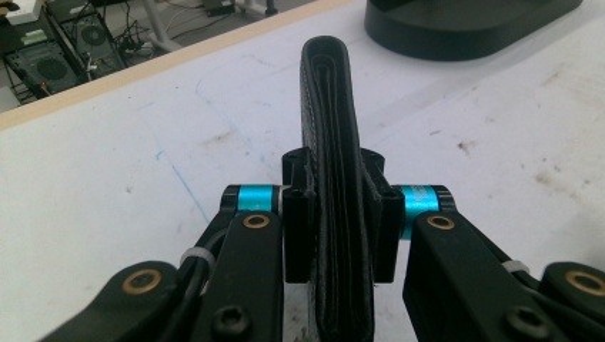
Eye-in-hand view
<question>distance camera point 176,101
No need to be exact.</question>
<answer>0.27 m</answer>
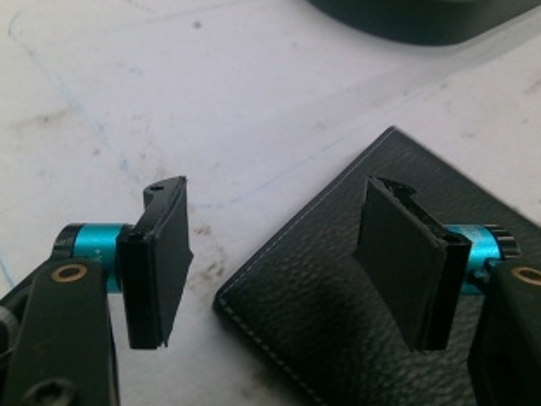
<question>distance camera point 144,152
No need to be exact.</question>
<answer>0.15 m</answer>
